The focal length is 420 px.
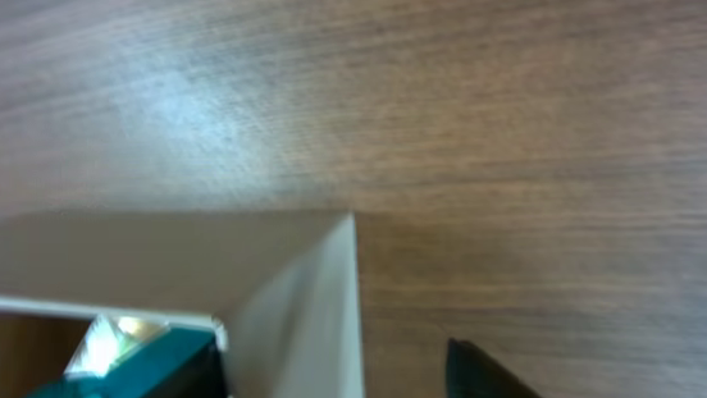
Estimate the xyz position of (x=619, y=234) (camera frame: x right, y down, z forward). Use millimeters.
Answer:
(98, 13, 152)

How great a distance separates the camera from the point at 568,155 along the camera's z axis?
0.500 feet

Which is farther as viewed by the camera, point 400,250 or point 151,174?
point 151,174

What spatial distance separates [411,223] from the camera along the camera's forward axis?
0.567 feet

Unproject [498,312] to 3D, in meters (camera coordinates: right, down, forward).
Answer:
(0.060, 0.047, 0.170)

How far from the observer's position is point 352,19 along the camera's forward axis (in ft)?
0.539

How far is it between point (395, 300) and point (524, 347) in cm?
5.6

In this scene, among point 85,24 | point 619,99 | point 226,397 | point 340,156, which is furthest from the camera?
point 85,24

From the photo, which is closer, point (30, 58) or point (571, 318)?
point (571, 318)

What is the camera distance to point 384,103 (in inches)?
6.57

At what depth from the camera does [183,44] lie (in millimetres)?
187

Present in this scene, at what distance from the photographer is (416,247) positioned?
0.174 m

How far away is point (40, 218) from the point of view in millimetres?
224

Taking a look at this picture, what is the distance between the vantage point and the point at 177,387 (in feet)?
0.219

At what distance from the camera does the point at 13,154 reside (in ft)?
0.743

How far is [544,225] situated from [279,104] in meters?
0.118

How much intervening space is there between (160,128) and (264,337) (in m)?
0.136

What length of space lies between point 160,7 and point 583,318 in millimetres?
222

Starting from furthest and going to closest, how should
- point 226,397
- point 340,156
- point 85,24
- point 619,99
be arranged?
point 85,24 → point 340,156 → point 619,99 → point 226,397

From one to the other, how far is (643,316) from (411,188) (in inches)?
3.91

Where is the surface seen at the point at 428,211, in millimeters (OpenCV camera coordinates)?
(31, 5, 170)

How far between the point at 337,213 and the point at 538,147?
0.084m

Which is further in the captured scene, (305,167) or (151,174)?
(151,174)
